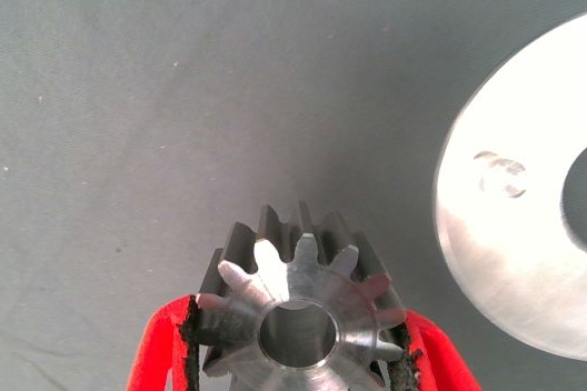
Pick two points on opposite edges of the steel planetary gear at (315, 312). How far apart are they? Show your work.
Actual size ≈ 4.0 cm
Endpoints: (201, 316), (403, 309)
Apparent size = sqrt((403 - 201)^2 + (316 - 309)^2) = 202 px
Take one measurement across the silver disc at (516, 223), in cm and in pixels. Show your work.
Actual size ≈ 11.1 cm
Endpoints: (516, 54), (516, 337)
Apparent size = 337 - 54 = 283 px
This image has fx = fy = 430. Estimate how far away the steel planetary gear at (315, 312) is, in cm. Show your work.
Depth = focal length * actual size / apparent size = 430 * 4.0 / 202 = 8.5 cm
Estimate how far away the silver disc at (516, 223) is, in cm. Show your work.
Depth = focal length * actual size / apparent size = 430 * 11.1 / 283 = 16.9 cm
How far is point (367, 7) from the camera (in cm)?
16.3
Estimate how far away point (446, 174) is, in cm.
16.1
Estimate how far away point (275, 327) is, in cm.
9.2
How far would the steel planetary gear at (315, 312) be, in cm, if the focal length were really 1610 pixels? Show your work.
Depth = focal length * actual size / apparent size = 1610 * 4.0 / 202 = 31.9 cm
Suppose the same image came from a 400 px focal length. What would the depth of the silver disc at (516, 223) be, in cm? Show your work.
Depth = focal length * actual size / apparent size = 400 * 11.1 / 283 = 15.7 cm
